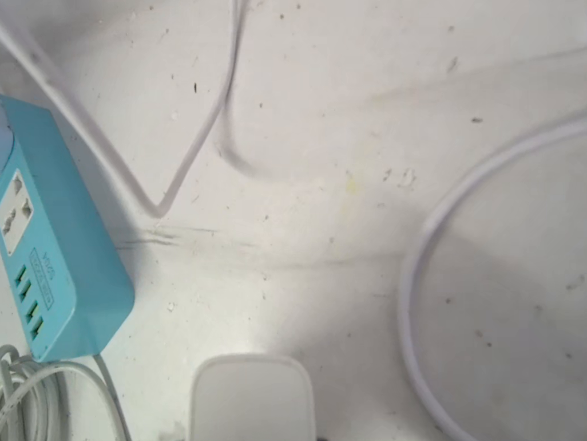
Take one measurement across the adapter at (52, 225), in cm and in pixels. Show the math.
Physical span ~ 15.2 cm
Opposite edges: (15, 99), (91, 354)
Span in the image = sqrt((91 - 15)**2 + (354 - 99)**2) = 266 px
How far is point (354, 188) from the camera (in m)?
0.131
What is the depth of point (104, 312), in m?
0.185
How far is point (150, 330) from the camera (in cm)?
18.6
